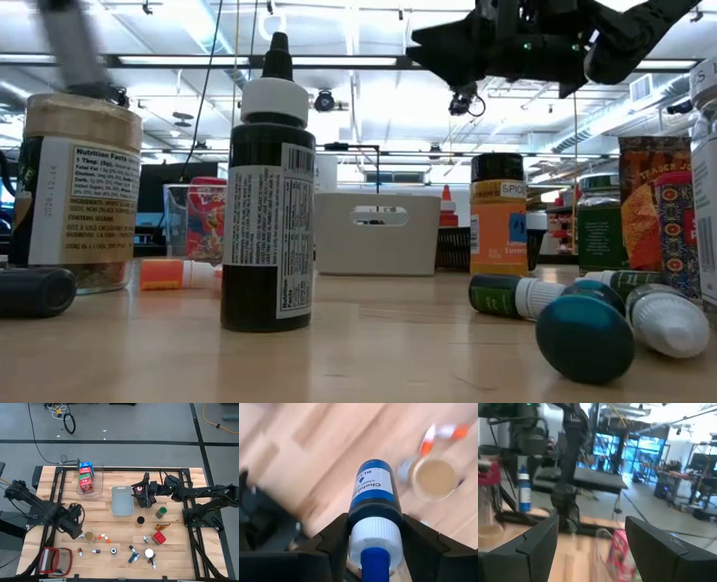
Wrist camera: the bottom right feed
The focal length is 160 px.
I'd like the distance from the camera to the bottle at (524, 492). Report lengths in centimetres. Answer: 38
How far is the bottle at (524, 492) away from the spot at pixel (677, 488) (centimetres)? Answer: 479
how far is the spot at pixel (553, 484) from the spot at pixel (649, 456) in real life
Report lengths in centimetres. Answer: 445
